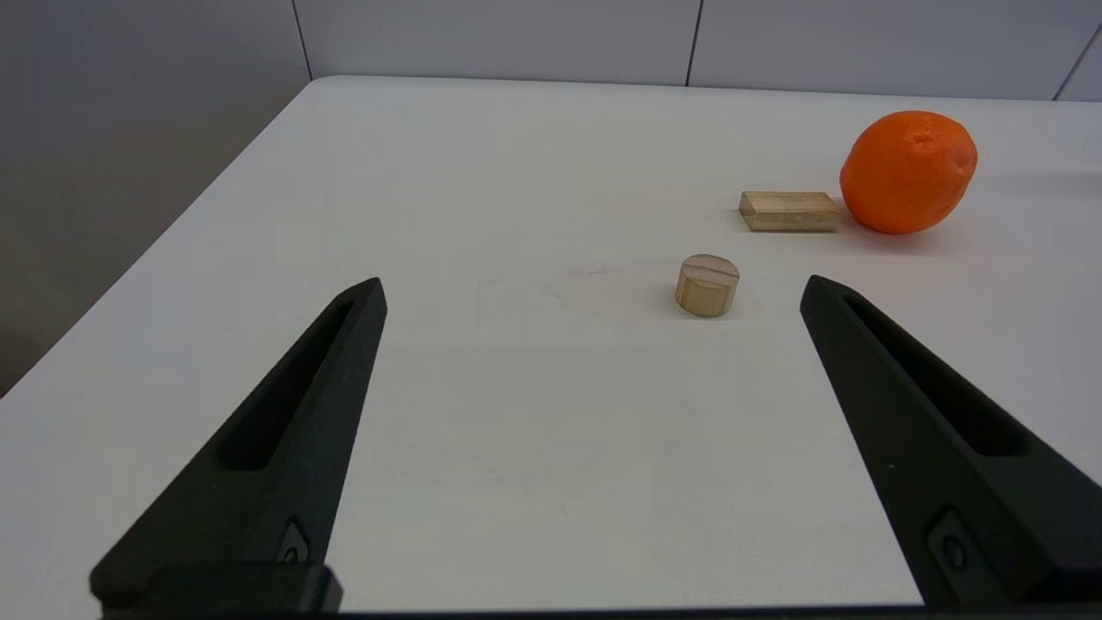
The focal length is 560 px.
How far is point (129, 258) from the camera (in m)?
0.724
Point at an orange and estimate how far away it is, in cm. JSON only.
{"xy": [908, 169], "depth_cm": 33.5}
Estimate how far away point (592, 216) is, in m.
0.382
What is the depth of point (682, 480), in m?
0.226
